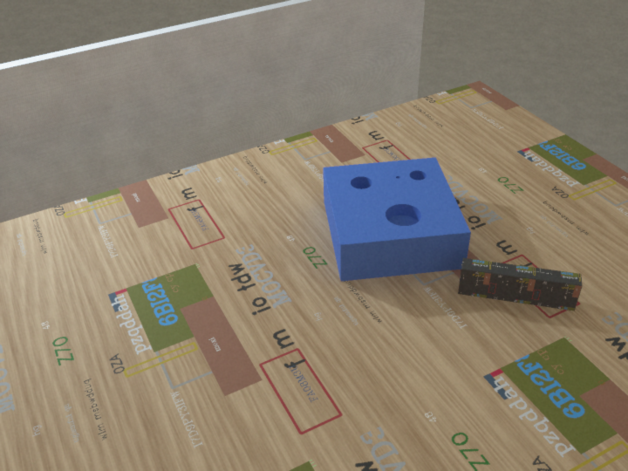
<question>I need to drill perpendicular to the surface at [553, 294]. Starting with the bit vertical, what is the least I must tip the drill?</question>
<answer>90 deg</answer>
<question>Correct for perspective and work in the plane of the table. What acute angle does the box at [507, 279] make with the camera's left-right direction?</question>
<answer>14 deg</answer>
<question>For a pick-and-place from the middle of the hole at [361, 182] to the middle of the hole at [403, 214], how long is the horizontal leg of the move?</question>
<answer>8.9 cm</answer>
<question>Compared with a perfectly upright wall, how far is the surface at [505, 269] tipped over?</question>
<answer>89 deg</answer>
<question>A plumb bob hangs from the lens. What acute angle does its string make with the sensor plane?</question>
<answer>40 deg</answer>
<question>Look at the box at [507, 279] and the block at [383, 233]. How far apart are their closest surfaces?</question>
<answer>2.4 cm</answer>
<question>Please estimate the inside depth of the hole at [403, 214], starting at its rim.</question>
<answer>1.9 cm</answer>
